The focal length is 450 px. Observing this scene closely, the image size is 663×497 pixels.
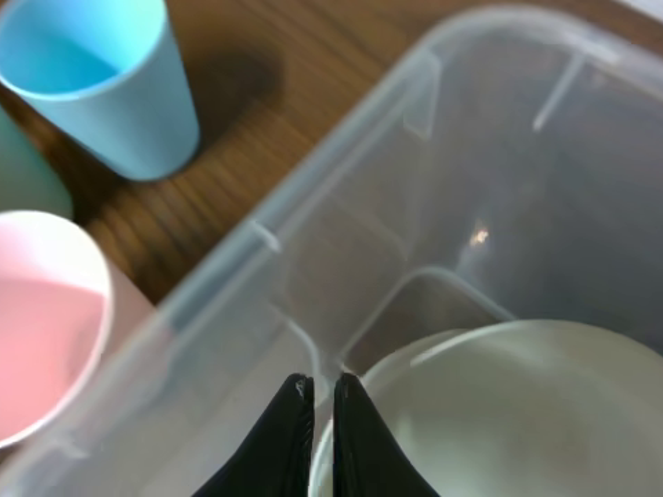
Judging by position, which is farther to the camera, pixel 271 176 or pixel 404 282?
pixel 271 176

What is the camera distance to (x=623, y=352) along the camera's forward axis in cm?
14.8

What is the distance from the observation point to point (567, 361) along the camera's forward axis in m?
0.148

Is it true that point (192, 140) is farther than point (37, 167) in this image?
Yes

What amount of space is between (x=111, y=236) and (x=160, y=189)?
0.037 meters

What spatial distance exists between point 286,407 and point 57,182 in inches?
8.56

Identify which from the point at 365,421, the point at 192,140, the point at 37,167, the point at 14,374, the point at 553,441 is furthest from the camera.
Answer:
the point at 192,140

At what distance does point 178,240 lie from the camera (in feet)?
0.781

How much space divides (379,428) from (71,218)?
23.7 cm

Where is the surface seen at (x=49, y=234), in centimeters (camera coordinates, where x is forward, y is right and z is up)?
(15.6, -10.1, 0.5)

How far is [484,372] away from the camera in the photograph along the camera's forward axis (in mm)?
147

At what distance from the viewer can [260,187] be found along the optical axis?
0.249 m

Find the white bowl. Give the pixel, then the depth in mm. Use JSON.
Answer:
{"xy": [529, 401], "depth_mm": 145}

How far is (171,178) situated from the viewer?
0.254 metres

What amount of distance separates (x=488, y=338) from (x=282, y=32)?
9.45 inches

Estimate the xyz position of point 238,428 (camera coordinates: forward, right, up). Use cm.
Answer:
(19.5, -4.1, -7.9)

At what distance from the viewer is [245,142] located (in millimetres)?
260

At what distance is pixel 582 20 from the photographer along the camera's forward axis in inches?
11.15
